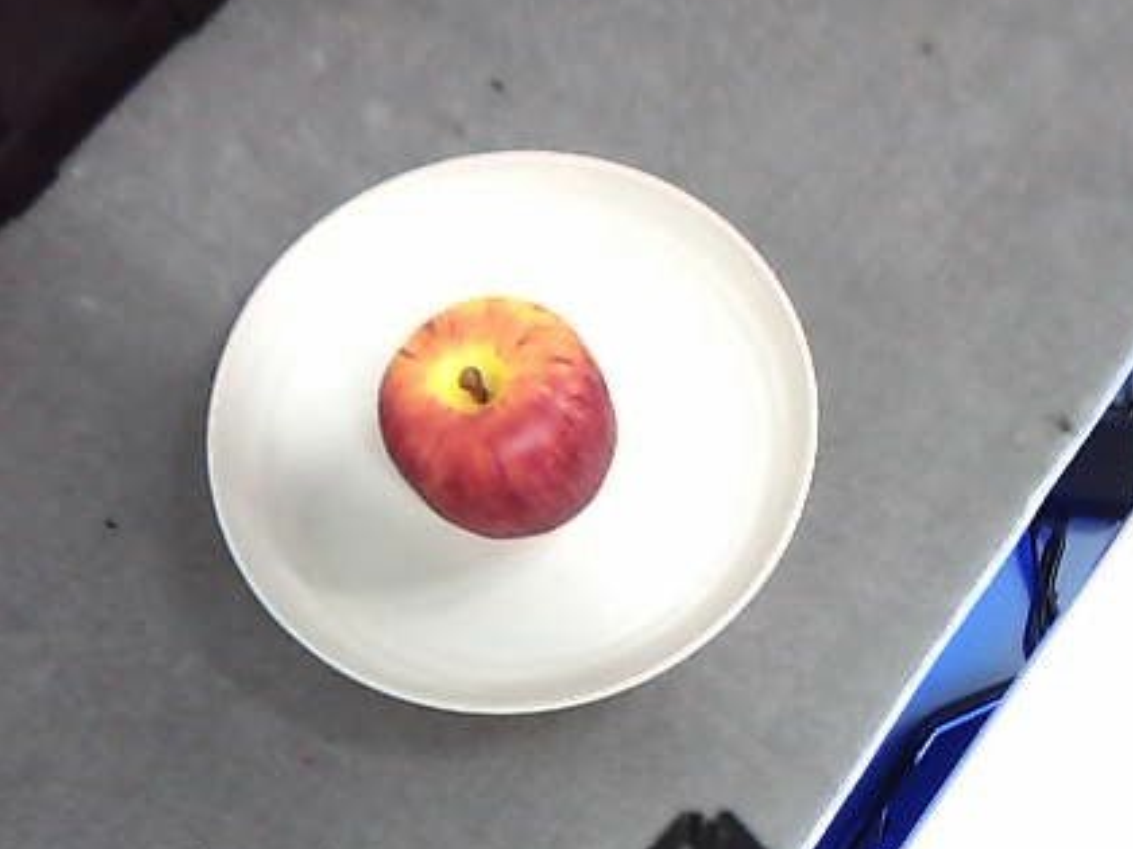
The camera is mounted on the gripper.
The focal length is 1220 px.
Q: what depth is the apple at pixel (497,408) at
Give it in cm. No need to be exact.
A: The camera is 36 centimetres from the apple at pixel (497,408).
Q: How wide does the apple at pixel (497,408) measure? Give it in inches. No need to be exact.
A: That'd be about 3 inches.
